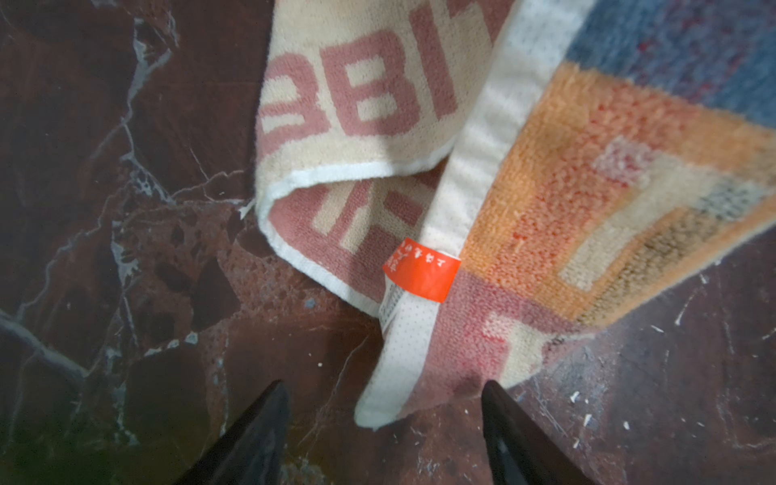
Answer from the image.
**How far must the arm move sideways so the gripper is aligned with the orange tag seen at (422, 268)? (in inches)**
0.5in right

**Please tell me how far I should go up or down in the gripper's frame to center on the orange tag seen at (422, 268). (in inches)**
1.7in up

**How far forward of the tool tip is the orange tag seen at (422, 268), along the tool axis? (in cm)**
1.1cm

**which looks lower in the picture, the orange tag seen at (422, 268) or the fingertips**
the fingertips

